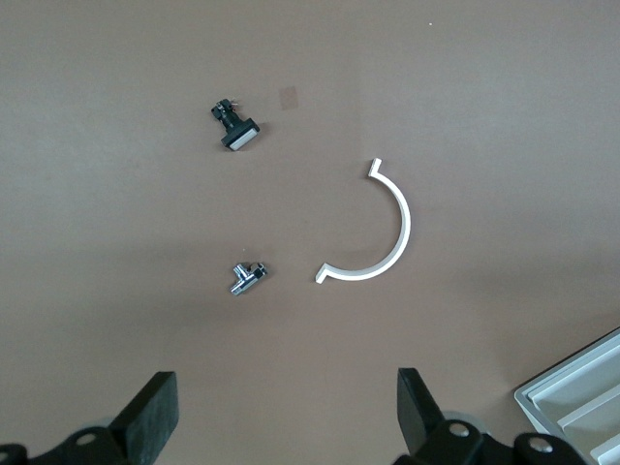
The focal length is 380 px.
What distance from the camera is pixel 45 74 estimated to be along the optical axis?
51.7cm

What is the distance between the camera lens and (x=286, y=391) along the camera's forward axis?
1.949 feet

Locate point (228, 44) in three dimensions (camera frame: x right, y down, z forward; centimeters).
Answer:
(-11.6, -26.4, 51.0)

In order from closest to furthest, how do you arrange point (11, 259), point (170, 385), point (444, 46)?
point (170, 385) → point (444, 46) → point (11, 259)

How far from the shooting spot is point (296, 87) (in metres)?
0.520

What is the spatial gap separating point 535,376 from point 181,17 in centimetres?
74.5

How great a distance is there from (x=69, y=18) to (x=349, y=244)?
19.44 inches

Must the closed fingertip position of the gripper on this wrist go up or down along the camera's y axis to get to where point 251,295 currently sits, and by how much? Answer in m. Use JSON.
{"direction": "down", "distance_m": 0.027}

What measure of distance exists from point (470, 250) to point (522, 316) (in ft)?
0.445

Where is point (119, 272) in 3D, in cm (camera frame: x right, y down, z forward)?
(-29.1, 5.4, 56.2)

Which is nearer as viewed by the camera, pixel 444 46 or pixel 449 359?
pixel 444 46

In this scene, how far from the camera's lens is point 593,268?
559 millimetres

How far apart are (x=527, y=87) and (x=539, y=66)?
0.103ft

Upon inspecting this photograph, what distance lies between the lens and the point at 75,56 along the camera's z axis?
513 millimetres

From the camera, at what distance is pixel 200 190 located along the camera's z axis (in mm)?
543

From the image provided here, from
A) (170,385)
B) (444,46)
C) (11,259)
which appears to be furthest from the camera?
(11,259)

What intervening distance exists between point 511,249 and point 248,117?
429mm

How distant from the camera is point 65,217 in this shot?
0.549m

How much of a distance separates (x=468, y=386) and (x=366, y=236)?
0.959ft

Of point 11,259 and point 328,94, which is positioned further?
point 11,259

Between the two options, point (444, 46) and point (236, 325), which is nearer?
point (444, 46)

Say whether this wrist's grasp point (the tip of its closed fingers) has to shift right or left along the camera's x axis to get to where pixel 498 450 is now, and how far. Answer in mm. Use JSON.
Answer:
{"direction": "right", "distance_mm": 61}

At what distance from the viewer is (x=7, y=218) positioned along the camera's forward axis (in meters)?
0.549

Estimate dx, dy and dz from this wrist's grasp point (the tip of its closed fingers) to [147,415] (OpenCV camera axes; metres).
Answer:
(-0.044, -0.003, -0.041)

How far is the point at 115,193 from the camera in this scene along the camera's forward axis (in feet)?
1.783

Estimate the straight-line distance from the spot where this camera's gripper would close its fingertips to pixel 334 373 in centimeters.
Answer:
45.3

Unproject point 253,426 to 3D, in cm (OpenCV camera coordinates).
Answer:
(-9.7, 30.7, 60.4)
